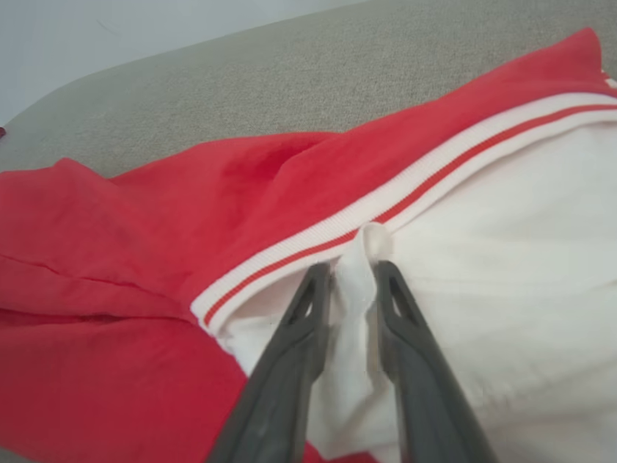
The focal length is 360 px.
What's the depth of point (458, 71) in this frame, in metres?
0.177
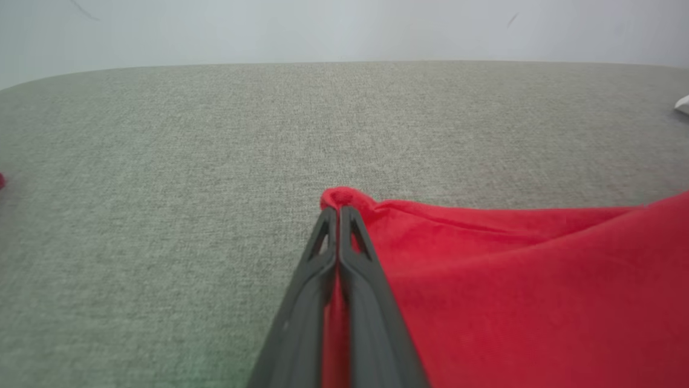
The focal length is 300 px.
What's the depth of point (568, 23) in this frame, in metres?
0.419
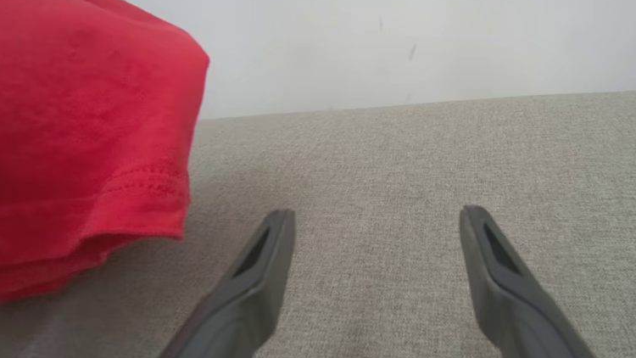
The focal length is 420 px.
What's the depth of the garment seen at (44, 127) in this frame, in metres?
0.148
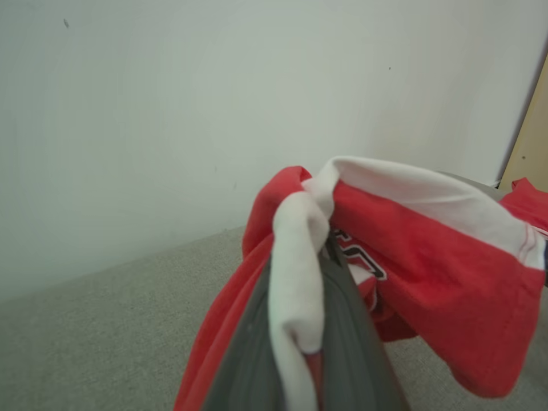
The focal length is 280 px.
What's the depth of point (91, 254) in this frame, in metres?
0.434
